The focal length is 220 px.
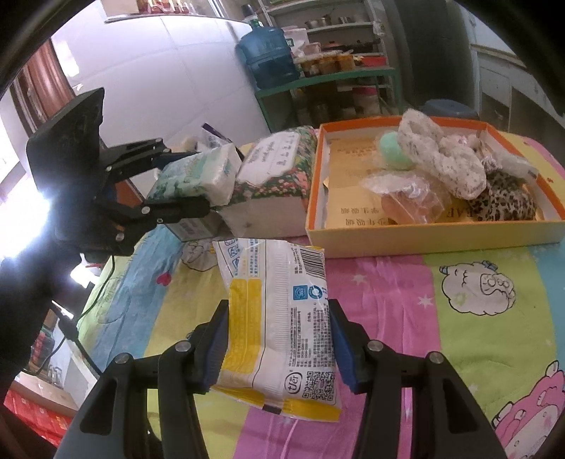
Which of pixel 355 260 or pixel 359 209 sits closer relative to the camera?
pixel 355 260

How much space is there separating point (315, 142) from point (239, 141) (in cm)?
74.7

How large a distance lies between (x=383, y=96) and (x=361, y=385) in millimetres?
2450

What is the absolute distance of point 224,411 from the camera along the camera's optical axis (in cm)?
12.0

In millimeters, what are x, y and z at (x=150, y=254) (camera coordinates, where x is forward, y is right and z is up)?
(282, -192, -11)

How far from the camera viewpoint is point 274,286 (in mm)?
116

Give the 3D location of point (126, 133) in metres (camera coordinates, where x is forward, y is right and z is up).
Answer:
(0.379, -0.377, 0.277)

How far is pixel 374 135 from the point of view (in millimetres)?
272

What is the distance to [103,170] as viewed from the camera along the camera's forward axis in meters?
0.15

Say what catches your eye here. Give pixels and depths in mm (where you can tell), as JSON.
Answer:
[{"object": "striped cartoon tablecloth", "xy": [459, 318], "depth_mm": 104}, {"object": "mint green ball", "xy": [392, 151], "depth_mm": 186}, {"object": "small grey box", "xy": [194, 227], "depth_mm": 238}, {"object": "clear bag", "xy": [406, 197]}, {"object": "leopard print cloth", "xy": [505, 197]}, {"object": "speckled white cloth", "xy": [445, 158], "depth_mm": 128}]

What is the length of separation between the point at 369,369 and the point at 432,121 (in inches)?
7.70

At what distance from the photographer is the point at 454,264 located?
0.411 feet

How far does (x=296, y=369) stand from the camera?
0.09 metres

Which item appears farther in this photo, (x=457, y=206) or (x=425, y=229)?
(x=457, y=206)

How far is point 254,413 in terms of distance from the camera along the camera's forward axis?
0.11 m

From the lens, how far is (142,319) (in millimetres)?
204

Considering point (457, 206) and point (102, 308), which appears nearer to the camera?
point (457, 206)

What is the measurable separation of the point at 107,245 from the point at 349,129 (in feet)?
1.08
